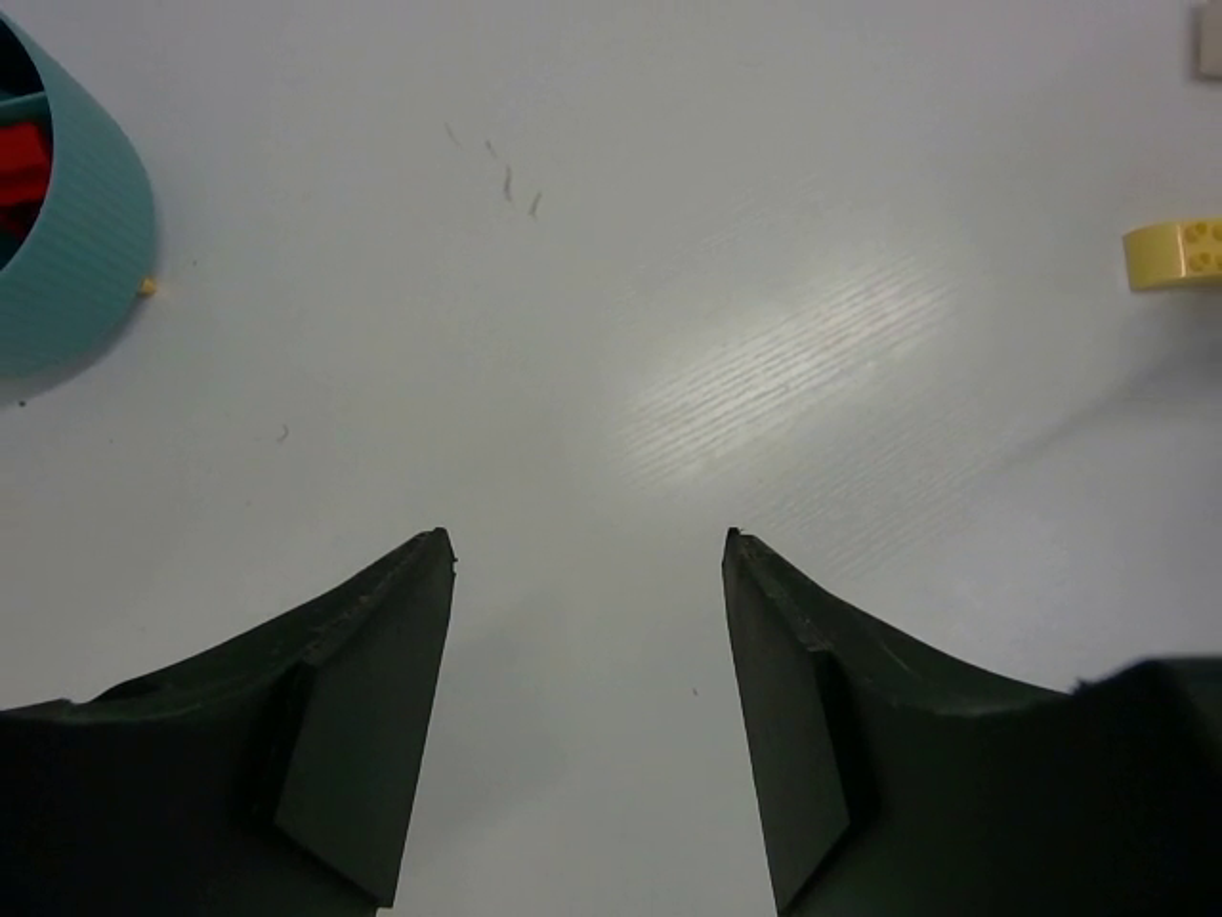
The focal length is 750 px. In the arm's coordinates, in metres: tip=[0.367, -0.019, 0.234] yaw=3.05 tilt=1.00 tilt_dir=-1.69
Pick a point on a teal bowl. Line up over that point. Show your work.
Teal bowl: pixel (69, 281)
Going straight down, the gripper lands at: (583, 555)
Error right in the image: about -0.208 m
Error up in the image: about 0.111 m
Image right, in the arm's axes = (cos(yaw), sin(yaw)) = (cos(3.05), sin(3.05)) = (-0.996, 0.091)
Image up, in the arm's axes = (-sin(yaw), cos(yaw)) = (-0.091, -0.996)
Move = error right * image right + error up * image up = -0.208 * (-0.996, 0.091) + 0.111 * (-0.091, -0.996) = (0.197, -0.129) m
Target = tip + move = (0.367, -0.019) + (0.197, -0.129) = (0.564, -0.148) m
Length of the move = sqrt(0.197^2 + (-0.129)^2) = 0.235 m
Already lined up (within 0.02 m)? 0.235 >= 0.02, so no
